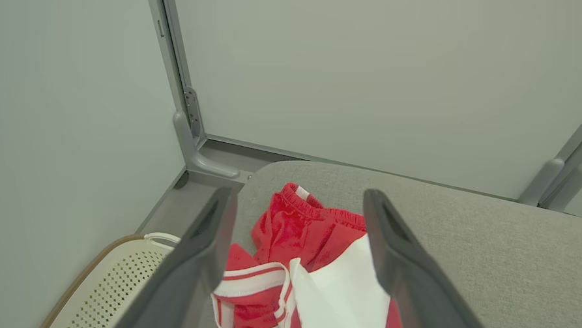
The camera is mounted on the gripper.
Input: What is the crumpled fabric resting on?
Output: The fabric is resting on a grey surface.
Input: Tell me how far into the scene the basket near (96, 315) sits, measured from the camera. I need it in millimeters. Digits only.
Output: 600
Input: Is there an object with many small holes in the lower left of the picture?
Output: Yes, there is an object with many small holes there.
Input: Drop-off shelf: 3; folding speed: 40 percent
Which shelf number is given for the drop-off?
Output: The drop-off shelf is number 3.
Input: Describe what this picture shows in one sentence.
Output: A gripper's two dark fingers reach toward crumpled red and white fabric on a grey surface, with a perforated cream basket at the lower left and pale panels behind.
